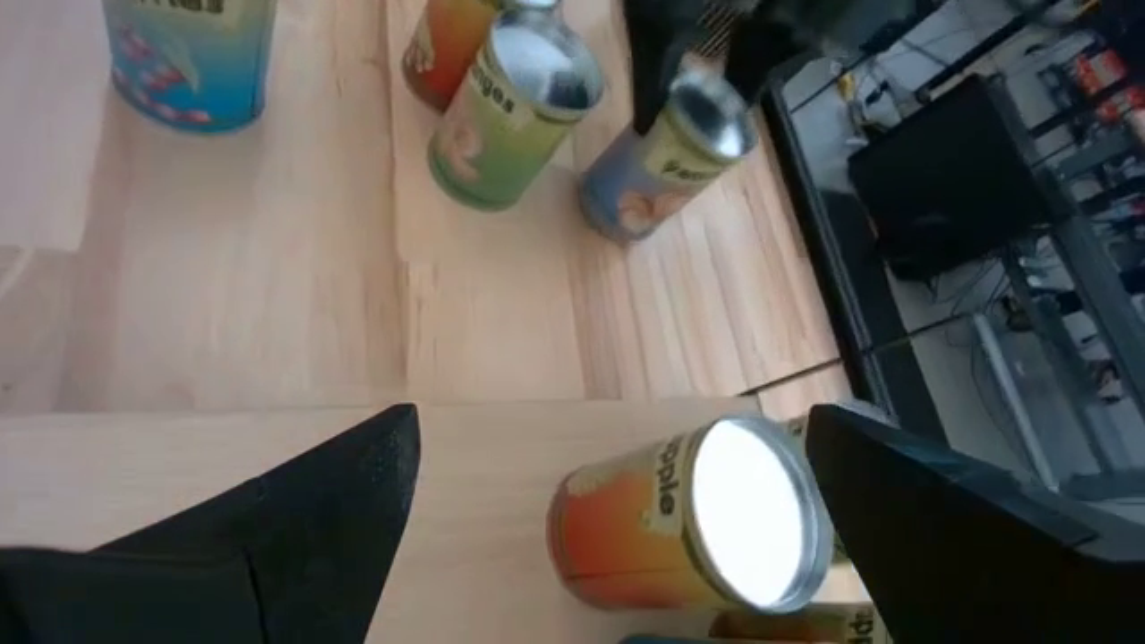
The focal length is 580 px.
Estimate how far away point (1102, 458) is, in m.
2.368
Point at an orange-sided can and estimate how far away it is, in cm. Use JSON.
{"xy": [689, 526], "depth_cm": 19.0}
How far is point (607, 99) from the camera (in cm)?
47.7
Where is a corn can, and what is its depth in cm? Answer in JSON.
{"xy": [188, 43], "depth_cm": 24.5}
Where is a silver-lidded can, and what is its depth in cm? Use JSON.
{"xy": [653, 169], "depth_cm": 36.6}
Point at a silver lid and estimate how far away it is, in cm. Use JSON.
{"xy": [709, 113], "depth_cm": 35.2}
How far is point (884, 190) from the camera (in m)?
2.376
